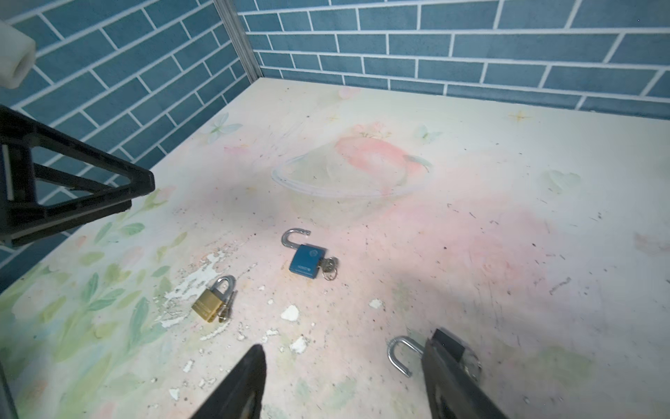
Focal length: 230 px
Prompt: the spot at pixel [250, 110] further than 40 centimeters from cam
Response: yes

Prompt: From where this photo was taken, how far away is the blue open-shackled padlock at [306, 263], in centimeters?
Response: 29.7 centimeters

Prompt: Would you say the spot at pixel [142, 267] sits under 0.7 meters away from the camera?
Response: yes

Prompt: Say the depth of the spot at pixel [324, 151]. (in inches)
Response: 17.3 inches

